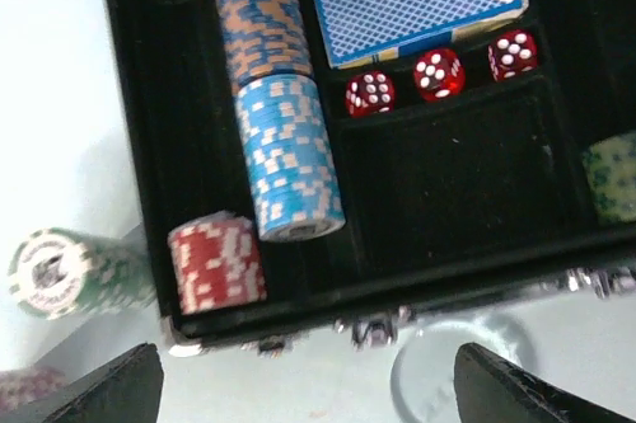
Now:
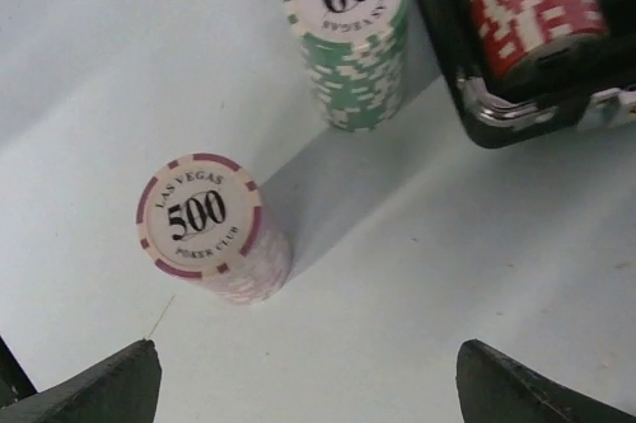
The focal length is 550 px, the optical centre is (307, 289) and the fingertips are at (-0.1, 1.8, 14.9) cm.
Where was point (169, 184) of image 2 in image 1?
out of view
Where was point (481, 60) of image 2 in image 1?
[174, 306]
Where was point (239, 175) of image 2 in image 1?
out of view
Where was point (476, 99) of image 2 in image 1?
[169, 334]
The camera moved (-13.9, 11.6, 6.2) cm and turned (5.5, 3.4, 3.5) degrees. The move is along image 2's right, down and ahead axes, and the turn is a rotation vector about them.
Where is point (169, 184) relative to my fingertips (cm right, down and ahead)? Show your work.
In image 1: out of view, so can't triangulate
Depth by eye ~ 17.0 cm
Right of the camera = (x - centre x) * depth / focal length = (169 - 307) * 17.0 / 550 = -4.3 cm
Down from the camera = (y - centre y) * depth / focal length = (184 - 289) * 17.0 / 550 = -3.2 cm
Offset = (right, down, depth) - fingertips = (-4.3, -3.2, 17.0) - (-0.1, 1.8, 14.9) = (-4.2, -5.0, 2.1) cm
Between the fingers? no
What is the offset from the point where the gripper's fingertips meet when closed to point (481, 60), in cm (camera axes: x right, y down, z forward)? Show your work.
In image 1: (174, 306)
Lens distortion: small
Without the rotation = (174, 306) rotated by (-5.5, -3.4, -3.5) degrees = (141, 369)
Shift in x = 141 - 481 = -340 px
Pixels from centre = 141 - 307 = -166 px
Depth = (focal length * move right - pixels from centre * move ahead) / shift = (550 * (-13.9) - (-166) * 6.2) / (-340) = (-7645 - (-1029.2)) / (-340) = -6615.8 / (-340) = 19.5 cm
Right of the camera = (x - centre x) * depth / focal length = (481 - 307) * 19.5 / 550 = 6.2 cm
Down from the camera = (y - centre y) * depth / focal length = (60 - 289) * 19.5 / 550 = -8.1 cm
Offset = (right, down, depth) - fingertips = (6.2, -8.1, 19.5) - (-0.1, 1.8, 14.9) = (6.3, -9.9, 4.6) cm
Between the fingers? no
